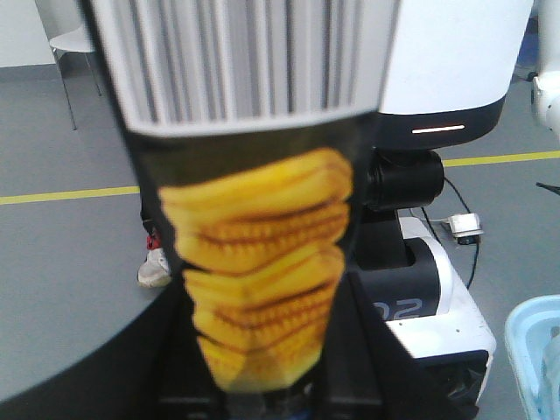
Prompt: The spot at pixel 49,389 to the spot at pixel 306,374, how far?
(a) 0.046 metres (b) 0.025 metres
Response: a

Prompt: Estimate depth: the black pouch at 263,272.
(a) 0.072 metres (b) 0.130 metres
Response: a

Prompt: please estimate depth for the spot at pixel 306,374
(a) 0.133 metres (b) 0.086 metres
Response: b

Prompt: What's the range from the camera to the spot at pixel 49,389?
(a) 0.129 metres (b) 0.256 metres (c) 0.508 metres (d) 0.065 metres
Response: d

